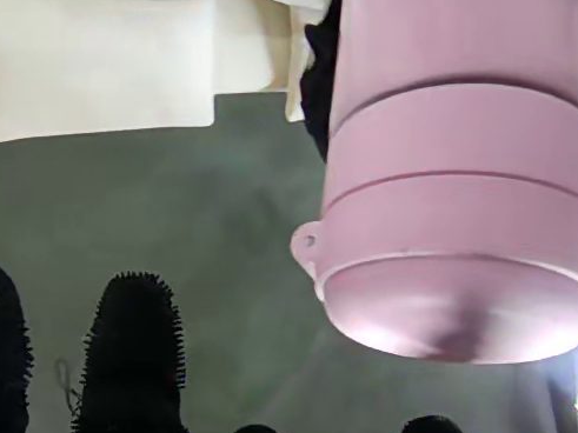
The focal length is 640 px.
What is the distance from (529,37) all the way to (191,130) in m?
0.671

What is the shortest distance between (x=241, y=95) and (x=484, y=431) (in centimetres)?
78.7

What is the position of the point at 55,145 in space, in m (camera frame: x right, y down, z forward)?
(-0.244, -0.074, 0.668)

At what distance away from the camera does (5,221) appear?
2.041 ft

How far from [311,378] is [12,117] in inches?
20.50

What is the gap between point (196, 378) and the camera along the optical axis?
762 mm

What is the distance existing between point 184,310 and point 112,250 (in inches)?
4.65

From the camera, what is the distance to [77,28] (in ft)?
2.227

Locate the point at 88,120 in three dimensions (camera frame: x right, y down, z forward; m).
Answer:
(-0.217, -0.102, 0.693)

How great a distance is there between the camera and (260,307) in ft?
2.780

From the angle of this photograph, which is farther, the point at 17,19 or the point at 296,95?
the point at 296,95

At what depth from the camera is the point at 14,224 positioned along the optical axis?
628 millimetres

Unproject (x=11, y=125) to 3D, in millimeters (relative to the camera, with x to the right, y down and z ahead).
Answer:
(-275, -89, 631)

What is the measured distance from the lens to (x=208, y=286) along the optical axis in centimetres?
79.5

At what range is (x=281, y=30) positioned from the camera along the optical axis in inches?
33.98

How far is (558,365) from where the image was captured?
144.8cm

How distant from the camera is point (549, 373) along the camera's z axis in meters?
1.403

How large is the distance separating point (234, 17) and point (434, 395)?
2.312ft

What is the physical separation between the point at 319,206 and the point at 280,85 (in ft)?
0.589
